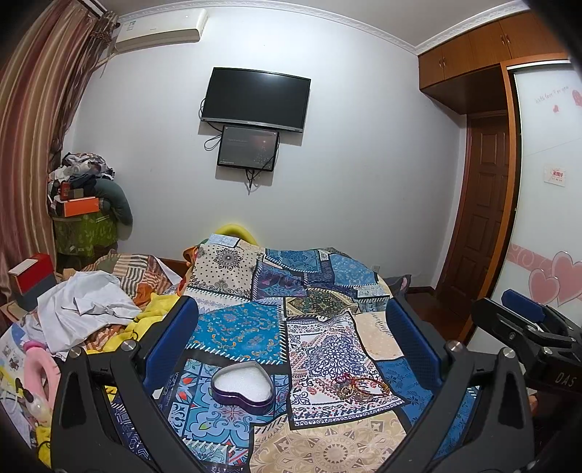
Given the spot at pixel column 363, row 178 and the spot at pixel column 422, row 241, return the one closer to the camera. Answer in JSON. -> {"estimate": "spot at pixel column 363, row 178"}
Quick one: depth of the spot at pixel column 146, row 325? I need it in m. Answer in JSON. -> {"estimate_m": 0.44}
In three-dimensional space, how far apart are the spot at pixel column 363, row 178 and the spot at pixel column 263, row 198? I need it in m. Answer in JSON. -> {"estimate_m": 0.81}
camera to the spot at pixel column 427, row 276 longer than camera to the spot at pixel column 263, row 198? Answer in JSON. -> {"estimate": true}
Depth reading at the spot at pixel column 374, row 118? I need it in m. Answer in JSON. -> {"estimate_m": 1.57}
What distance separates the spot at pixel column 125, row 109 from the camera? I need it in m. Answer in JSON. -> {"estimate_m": 1.22}
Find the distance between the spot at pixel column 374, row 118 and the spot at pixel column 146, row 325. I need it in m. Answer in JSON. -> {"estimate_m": 1.94}
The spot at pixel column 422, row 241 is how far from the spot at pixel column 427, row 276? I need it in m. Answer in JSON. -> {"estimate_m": 0.45}
